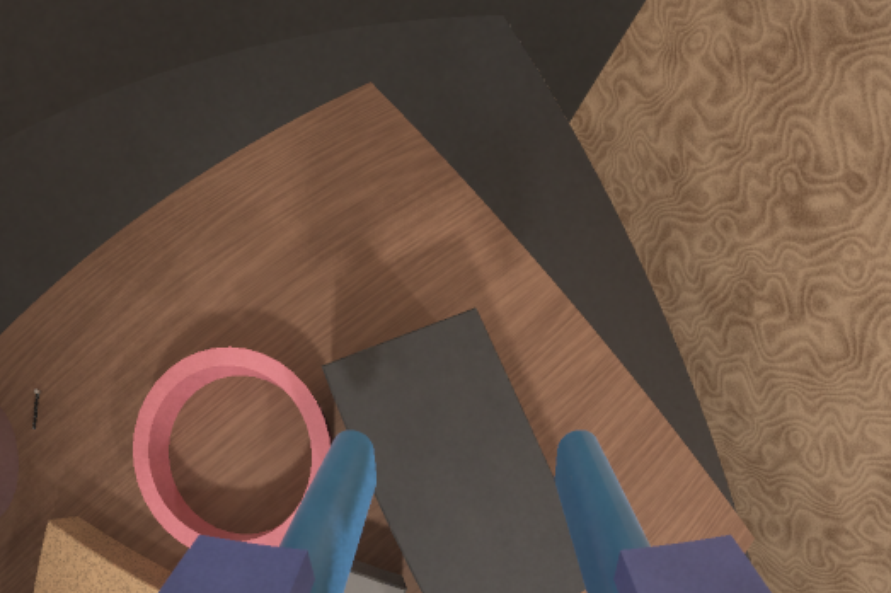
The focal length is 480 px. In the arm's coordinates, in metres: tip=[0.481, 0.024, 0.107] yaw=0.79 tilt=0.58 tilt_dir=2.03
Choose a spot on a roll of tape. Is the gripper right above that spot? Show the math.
Roll of tape: pixel (166, 414)
Going straight down, the gripper lands at: (440, 465)
Gap right in the picture ~ -0.124 m
Gap up in the picture ~ 0.014 m
Picture right, in the arm's axes = (cos(yaw), sin(yaw)) = (cos(0.79), sin(0.79)) = (0.704, 0.710)
Picture up, in the arm's axes = (-sin(yaw), cos(yaw)) = (-0.710, 0.704)
Move = gap right * picture right + gap up * picture up = -0.124 * (0.704, 0.710) + 0.014 * (-0.710, 0.704) = (-0.097, -0.078) m
Goal = tip + move = (0.481, 0.024) + (-0.097, -0.078) = (0.384, -0.054) m
Length of the move = sqrt((-0.097)**2 + (-0.078)**2) = 0.124 m
Lined up (within 0.02 m)? 0.124 >= 0.02, so no
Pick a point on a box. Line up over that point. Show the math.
Box: pixel (460, 477)
Going straight down, the gripper lands at: (440, 465)
Gap right in the picture ~ 0.008 m
Gap up in the picture ~ -0.005 m
Picture right, in the arm's axes = (cos(yaw), sin(yaw)) = (cos(0.79), sin(0.79)) = (0.704, 0.710)
Picture up, in the arm's axes = (-sin(yaw), cos(yaw)) = (-0.710, 0.704)
Move = gap right * picture right + gap up * picture up = 0.008 * (0.704, 0.710) + (-0.005) * (-0.710, 0.704) = (0.009, 0.002) m
Goal = tip + move = (0.481, 0.024) + (0.009, 0.002) = (0.490, 0.026) m
Length of the move = sqrt(0.009**2 + 0.002**2) = 0.009 m
Already lined up (within 0.02 m)? 0.009 < 0.02, so yes
